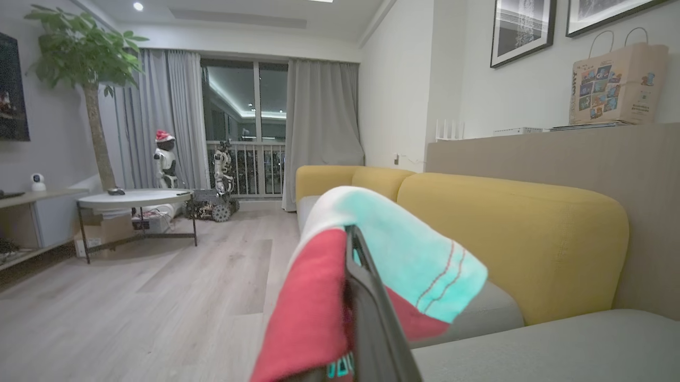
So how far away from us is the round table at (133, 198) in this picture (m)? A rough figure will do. I'd estimate 2.0 m.
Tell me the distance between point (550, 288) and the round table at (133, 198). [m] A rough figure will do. It comes to 2.5 m.
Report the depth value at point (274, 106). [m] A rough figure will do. About 3.9 m from the camera.
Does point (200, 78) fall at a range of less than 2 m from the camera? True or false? False.
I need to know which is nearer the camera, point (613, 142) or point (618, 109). Point (613, 142) is closer to the camera.
